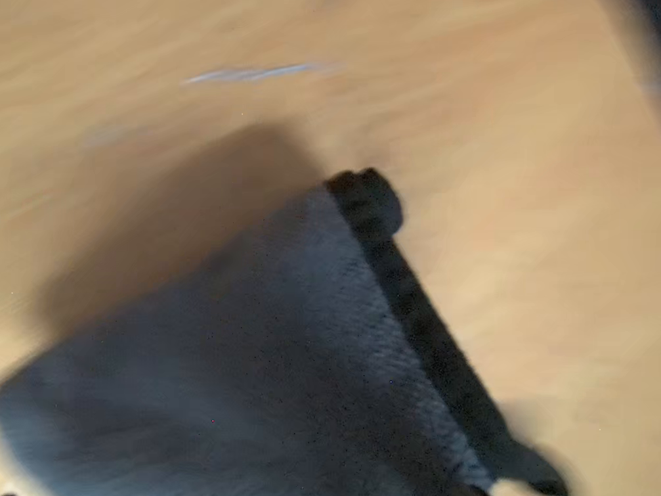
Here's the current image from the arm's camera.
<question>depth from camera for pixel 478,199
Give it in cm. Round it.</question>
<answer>23</answer>
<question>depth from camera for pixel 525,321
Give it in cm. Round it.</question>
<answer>24</answer>
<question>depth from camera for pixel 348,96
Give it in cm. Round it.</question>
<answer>21</answer>
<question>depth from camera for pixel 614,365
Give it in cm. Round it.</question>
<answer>25</answer>
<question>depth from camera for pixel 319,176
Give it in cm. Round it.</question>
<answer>20</answer>
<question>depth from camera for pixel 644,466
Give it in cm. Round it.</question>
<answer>25</answer>
